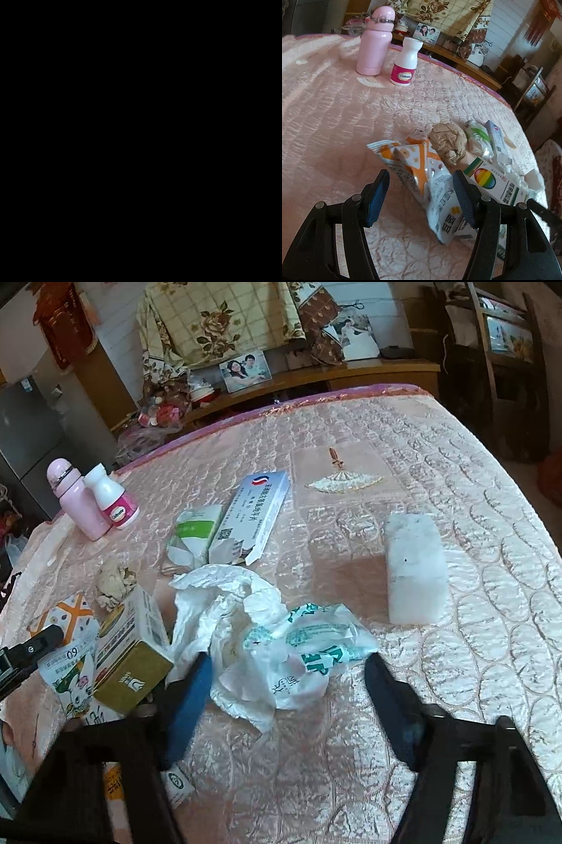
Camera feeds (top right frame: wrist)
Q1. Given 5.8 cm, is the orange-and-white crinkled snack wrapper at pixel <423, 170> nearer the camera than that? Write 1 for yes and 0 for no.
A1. 0

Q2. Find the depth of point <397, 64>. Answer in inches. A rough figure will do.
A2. 9 in

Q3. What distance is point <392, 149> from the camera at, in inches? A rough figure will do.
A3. 5 in

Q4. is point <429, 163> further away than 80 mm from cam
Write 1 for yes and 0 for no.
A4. 1

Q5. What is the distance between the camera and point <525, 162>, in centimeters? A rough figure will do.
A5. 30 cm

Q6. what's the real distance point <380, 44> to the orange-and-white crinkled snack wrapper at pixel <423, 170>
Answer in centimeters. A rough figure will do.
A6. 25 cm

